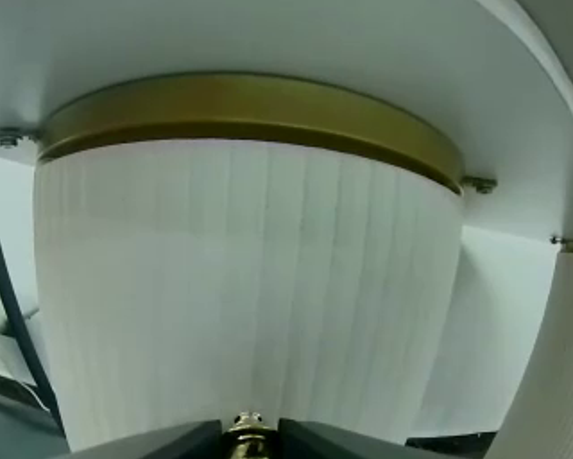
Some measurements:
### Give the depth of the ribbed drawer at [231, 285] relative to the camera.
4.2 in

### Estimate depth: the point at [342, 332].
4.6 in

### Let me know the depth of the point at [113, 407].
3.6 in

